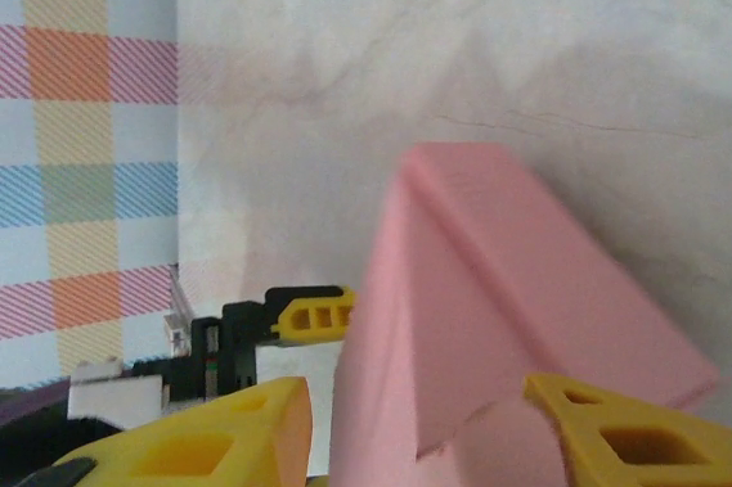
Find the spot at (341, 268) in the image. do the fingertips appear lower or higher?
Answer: Lower.
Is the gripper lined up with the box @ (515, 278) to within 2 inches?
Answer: Yes.
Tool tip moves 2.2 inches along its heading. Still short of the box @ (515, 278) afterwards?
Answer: No.
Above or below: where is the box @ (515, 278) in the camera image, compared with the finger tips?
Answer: Above.
